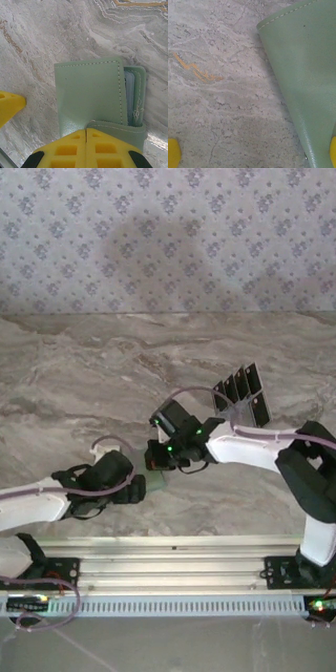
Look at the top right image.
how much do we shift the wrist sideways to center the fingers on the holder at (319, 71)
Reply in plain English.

The TCP must translate sideways to align with the holder at (319, 71), by 3.7 centimeters to the right.

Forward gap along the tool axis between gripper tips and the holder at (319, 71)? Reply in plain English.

Ignoring sideways offset, the holder at (319, 71) is ahead of the fingertips along the approach axis by 1.2 centimeters.

